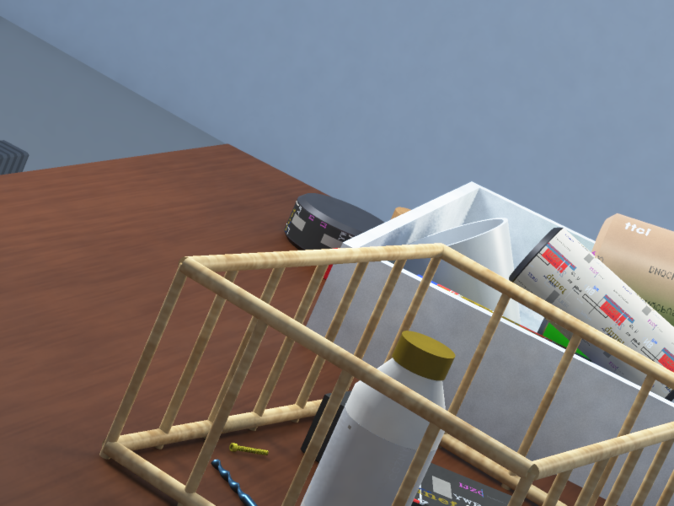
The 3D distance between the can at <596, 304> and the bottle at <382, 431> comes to 0.36 m.
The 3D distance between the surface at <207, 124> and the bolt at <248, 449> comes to 4.58 m.
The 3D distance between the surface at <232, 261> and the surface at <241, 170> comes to 0.73 m.
